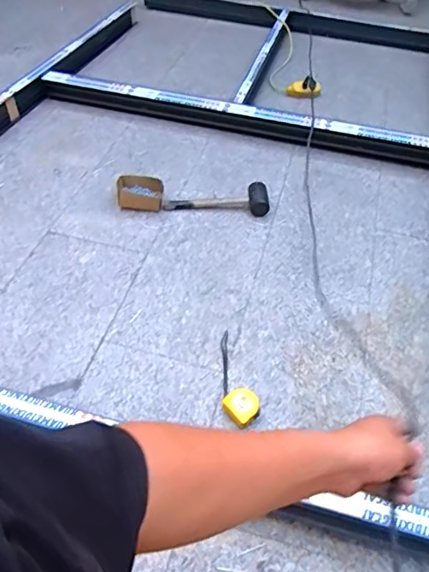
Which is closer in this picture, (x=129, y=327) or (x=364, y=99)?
(x=129, y=327)

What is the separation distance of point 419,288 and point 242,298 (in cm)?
47.6

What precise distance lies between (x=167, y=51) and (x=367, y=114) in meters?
0.91

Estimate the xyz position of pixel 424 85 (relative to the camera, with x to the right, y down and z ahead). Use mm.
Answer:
(868, -831, 2007)

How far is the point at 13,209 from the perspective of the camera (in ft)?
4.75

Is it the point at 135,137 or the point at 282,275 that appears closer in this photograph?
the point at 282,275

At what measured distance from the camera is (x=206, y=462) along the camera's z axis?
423mm

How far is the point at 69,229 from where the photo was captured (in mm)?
1401

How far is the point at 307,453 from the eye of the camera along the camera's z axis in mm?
468

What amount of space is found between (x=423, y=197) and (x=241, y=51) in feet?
3.64

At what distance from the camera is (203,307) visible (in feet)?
4.05

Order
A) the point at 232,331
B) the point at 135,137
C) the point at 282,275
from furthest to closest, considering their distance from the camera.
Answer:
the point at 135,137, the point at 282,275, the point at 232,331

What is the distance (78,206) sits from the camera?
1.46 metres

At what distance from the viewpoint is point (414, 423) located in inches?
23.84

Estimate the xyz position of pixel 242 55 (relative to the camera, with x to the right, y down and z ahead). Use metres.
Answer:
(0.122, -1.012, 2.138)

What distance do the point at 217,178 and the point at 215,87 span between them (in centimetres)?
66.1

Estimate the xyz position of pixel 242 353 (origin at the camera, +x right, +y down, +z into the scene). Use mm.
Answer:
(64, 156, 1152)

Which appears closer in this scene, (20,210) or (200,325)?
(200,325)

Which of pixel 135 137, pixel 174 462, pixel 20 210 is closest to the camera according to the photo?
pixel 174 462

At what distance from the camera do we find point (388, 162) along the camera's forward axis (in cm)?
167.5

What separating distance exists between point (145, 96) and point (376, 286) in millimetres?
1035

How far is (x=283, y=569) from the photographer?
0.87 meters

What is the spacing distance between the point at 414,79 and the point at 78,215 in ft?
4.96
